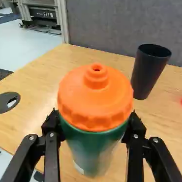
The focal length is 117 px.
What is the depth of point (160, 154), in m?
0.104
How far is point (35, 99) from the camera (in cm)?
39.9
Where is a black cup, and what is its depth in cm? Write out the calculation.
Location: (148, 72)
Edge pixels: (134, 64), (158, 77)
Apparent size = √((158 - 134)² + (77 - 64)²) = 27 px
Real size ≈ 7.7 cm
Depth = focal length × real size / apparent size = 117 × 7.7 / 27 = 33.4 cm
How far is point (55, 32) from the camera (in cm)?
293.9
